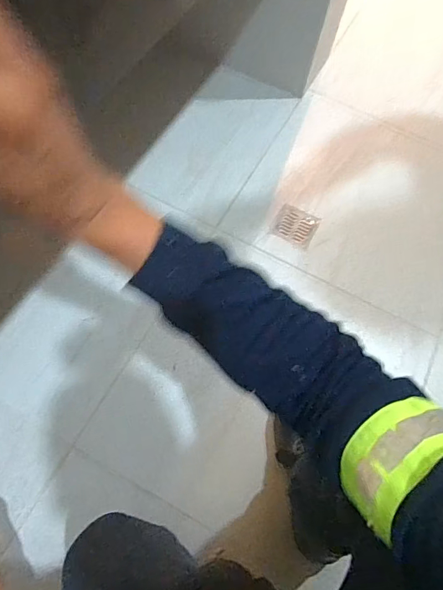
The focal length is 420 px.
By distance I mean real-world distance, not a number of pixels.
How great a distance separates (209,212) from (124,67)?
0.482m

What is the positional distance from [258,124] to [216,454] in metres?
0.947

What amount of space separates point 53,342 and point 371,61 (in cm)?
161.1

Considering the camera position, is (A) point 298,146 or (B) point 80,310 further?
(A) point 298,146

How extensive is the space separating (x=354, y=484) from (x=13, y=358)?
865 mm

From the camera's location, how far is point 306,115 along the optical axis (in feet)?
4.222

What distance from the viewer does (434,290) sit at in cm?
109.0

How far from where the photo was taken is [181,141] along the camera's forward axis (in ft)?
3.994

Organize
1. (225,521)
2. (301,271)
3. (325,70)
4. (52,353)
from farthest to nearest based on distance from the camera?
(325,70) → (301,271) → (52,353) → (225,521)

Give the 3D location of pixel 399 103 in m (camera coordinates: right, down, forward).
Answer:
(0.590, -0.634, 1.392)

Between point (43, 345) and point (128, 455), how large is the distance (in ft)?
1.040

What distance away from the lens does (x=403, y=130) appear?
1271 millimetres

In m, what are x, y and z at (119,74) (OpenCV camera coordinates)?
(-0.285, -0.618, 1.179)

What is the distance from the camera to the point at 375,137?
1.261 metres

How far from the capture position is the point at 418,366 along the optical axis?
950 millimetres

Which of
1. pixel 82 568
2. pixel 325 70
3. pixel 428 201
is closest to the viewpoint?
pixel 82 568

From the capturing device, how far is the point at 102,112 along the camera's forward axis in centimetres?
120.8

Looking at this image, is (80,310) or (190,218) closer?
(80,310)

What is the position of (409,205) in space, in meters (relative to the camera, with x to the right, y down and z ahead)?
(0.544, -0.261, 1.216)

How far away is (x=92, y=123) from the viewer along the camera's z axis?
1.203 metres

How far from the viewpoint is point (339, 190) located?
1197 mm

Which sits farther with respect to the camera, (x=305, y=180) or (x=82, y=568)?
(x=305, y=180)

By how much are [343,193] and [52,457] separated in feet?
3.231
